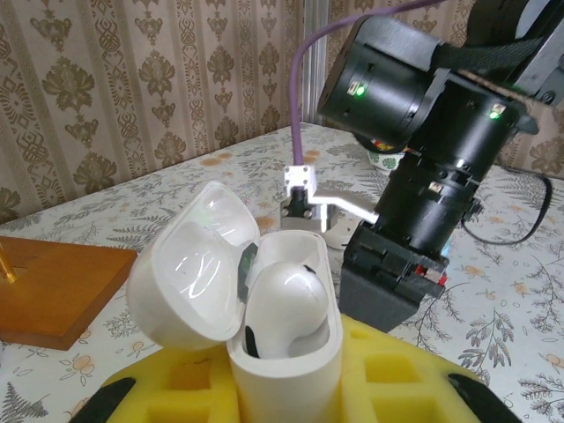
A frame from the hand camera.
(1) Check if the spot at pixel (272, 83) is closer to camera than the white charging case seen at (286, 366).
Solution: no
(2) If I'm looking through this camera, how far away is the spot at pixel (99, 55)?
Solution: about 501 mm
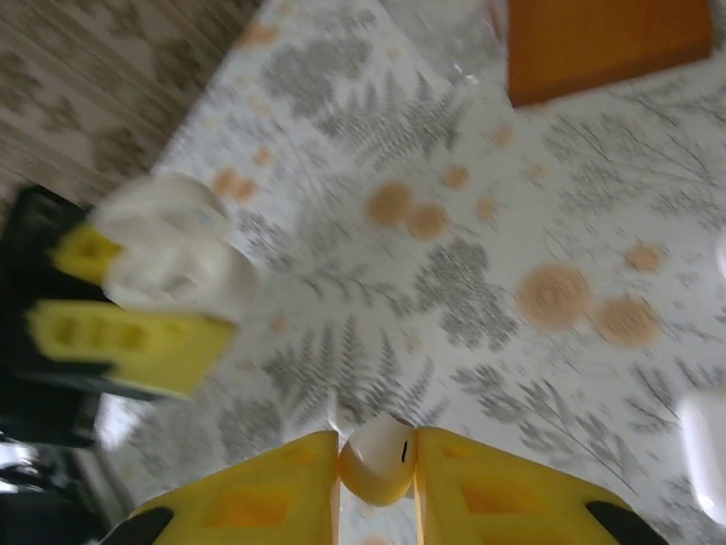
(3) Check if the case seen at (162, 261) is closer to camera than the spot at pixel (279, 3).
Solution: yes
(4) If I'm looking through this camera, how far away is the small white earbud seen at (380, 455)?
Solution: about 85 mm
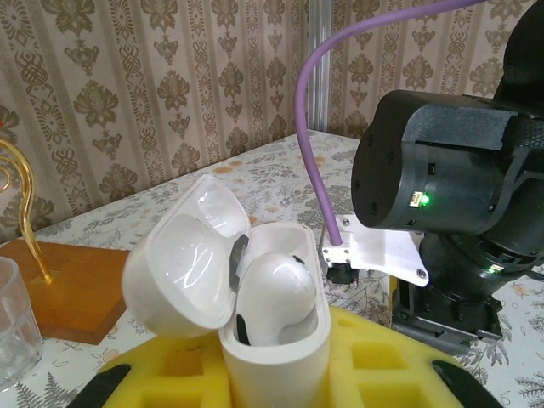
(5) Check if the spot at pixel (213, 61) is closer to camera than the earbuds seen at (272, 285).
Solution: no
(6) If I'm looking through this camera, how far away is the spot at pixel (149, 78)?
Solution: about 571 mm
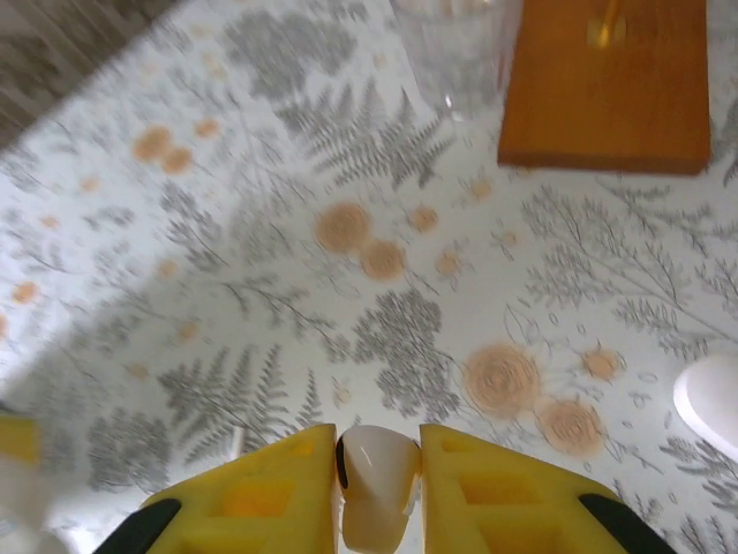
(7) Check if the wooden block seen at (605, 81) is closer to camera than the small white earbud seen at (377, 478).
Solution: no
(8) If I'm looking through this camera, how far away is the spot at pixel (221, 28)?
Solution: about 454 mm
